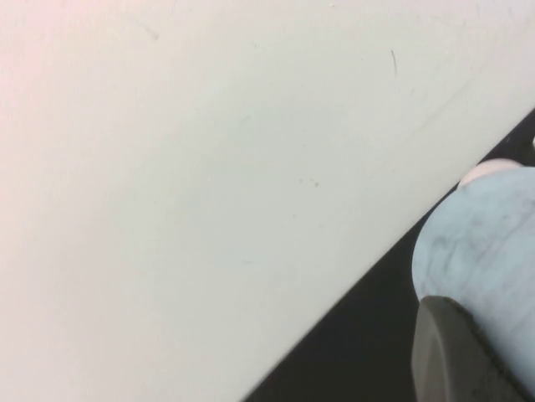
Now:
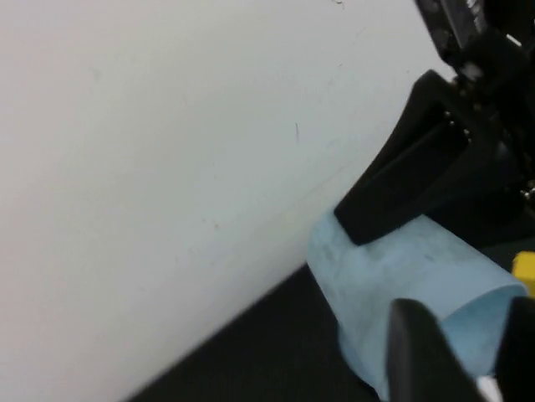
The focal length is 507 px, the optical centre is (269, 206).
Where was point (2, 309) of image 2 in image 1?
[106, 286]
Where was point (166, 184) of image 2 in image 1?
[251, 142]
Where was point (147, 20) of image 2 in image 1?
out of view
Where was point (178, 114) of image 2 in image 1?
[253, 61]
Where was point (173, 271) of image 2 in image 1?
[271, 234]
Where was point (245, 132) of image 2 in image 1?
[333, 71]
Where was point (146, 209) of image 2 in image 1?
[233, 171]
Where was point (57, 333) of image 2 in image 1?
[162, 305]
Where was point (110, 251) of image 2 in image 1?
[203, 219]
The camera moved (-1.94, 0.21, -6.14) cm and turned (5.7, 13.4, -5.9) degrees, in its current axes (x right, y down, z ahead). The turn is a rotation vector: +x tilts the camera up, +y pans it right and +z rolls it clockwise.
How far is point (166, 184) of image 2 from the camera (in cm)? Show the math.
In image 1: (251, 142)
Lens distortion: small
With the camera's turn undone = (251, 142) rotated by (-5.7, -13.4, 5.9) degrees = (134, 184)
Parallax in x = 134 - 166 = -32 px
Pixels from centre = 134 - 269 = -135 px
Depth = (focal length · move right - pixels from centre · move ahead) / parallax = (507 · (-1.94) - (-135) · (-6.14)) / (-32) = (-983.58 - 828.9) / (-32) = -1812.48 / (-32) = 56.6 cm
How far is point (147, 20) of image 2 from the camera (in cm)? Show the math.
In image 1: out of view, so can't triangulate
Depth by eye ≈ 49.6 cm
